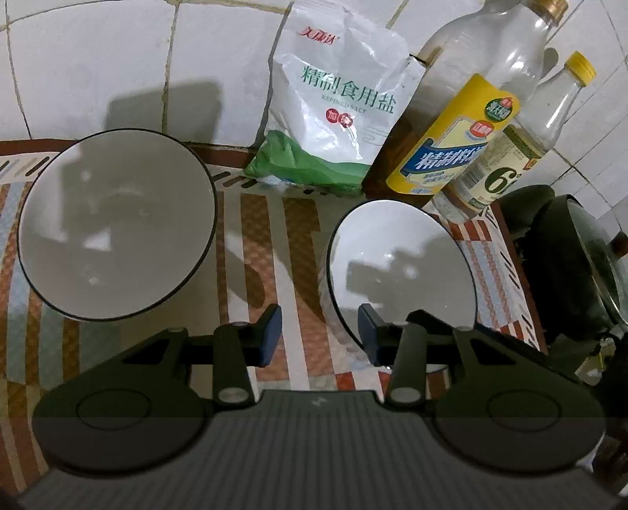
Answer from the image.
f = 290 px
The distance from the camera to the surface at (322,317) is 20.2 cm.
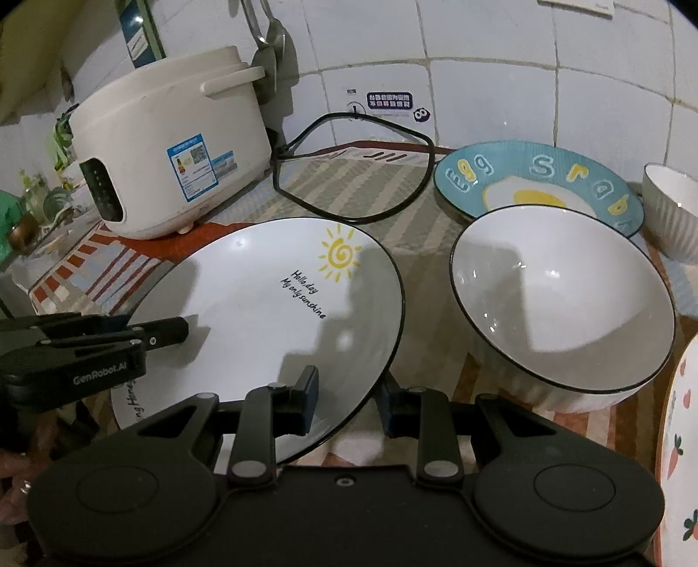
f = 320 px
The distance from the camera to the surface at (73,344) is 12.6 cm.
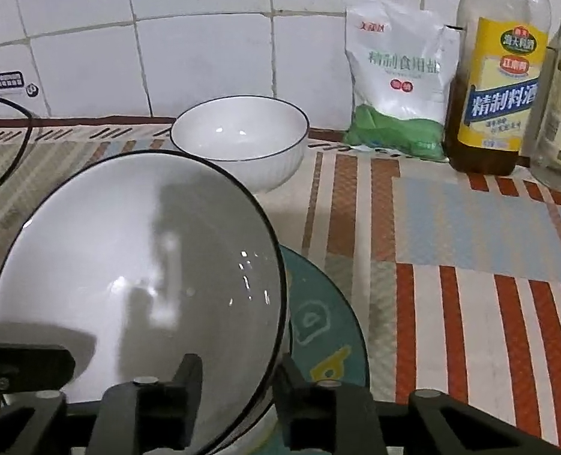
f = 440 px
The distance from the camera to the surface at (408,126) is 41.5 cm.
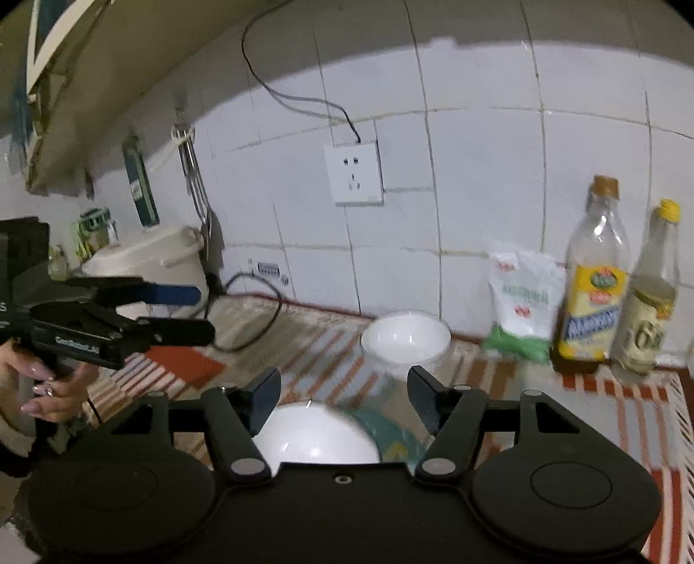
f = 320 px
The distance from the camera to the surface at (215,296) is 76.4 cm.
